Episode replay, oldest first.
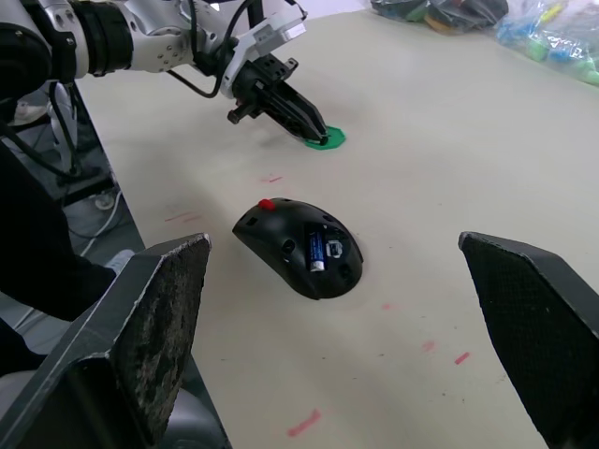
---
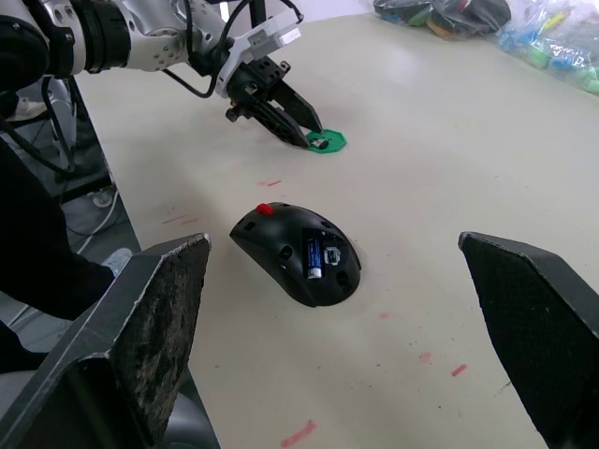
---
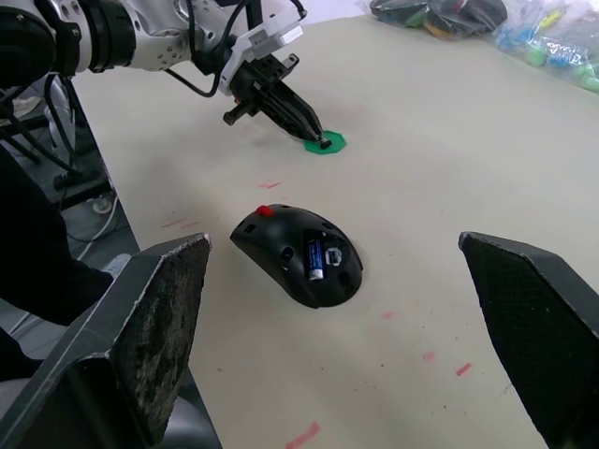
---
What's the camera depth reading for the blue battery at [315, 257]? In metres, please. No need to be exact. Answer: It's about 0.25 metres away.
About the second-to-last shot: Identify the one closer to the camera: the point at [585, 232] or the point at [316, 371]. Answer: Closer: the point at [316, 371]
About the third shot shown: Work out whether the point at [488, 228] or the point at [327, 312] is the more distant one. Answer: The point at [488, 228], it's more distant.
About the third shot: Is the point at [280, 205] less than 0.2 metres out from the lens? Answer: Nope.
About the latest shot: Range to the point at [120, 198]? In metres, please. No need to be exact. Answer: Somewhere near 0.35 metres.
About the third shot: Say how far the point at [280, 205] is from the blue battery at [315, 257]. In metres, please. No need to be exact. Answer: I get 0.07 metres.
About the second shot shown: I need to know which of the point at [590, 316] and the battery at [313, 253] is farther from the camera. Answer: The battery at [313, 253].
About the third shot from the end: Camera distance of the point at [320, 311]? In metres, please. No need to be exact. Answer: 0.25 metres.
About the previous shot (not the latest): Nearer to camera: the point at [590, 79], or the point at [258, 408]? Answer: The point at [258, 408] is closest.
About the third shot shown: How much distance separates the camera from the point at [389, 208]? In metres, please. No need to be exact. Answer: The camera is 0.32 metres from the point at [389, 208].
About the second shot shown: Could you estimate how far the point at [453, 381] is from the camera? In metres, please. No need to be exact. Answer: About 0.21 metres.
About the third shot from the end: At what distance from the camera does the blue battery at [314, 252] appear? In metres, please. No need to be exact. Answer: Approximately 0.25 metres.
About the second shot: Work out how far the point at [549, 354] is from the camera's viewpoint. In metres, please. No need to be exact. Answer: Estimated at 0.07 metres.
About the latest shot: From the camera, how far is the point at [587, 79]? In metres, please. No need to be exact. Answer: 0.52 metres.
